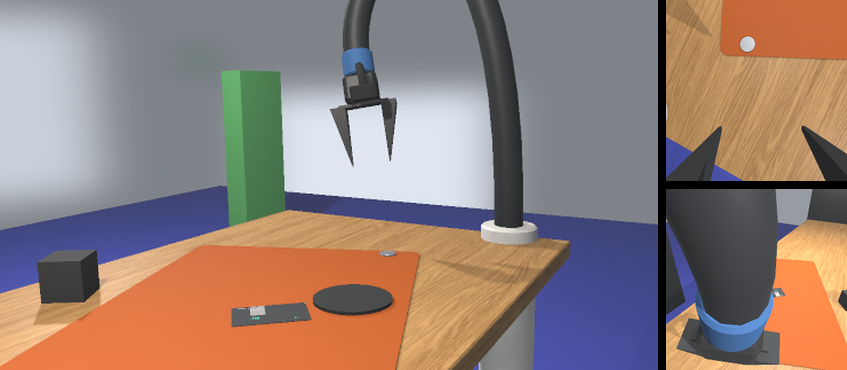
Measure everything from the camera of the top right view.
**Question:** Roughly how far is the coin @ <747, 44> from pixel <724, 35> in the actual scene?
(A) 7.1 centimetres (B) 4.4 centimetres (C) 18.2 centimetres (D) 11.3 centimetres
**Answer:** B

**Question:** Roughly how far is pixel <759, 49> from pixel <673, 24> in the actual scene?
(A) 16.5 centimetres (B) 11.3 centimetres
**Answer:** A

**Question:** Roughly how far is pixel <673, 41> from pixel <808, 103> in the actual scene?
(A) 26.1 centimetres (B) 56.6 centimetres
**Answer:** A

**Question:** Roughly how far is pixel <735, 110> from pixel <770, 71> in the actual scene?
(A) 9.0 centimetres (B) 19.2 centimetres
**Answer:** A

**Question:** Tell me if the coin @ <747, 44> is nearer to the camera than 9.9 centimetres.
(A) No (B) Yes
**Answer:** A

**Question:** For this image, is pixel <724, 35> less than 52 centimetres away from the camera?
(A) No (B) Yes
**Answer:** B

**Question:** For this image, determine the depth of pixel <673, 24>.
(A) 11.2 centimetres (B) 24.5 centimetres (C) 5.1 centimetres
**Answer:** B

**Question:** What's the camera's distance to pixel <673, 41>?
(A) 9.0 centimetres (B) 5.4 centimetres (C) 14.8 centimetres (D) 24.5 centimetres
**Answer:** D

